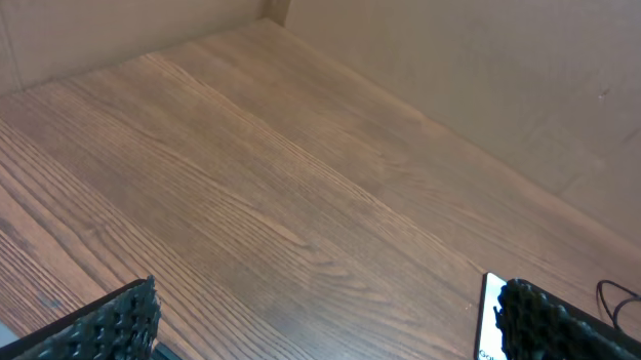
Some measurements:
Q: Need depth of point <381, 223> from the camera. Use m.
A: It's about 0.534 metres away.
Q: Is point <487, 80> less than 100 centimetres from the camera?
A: yep
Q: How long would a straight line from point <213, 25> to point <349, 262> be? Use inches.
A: 24.2 inches
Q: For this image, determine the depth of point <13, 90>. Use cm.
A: Its depth is about 46.8 centimetres.
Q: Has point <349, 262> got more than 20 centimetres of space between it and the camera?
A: yep
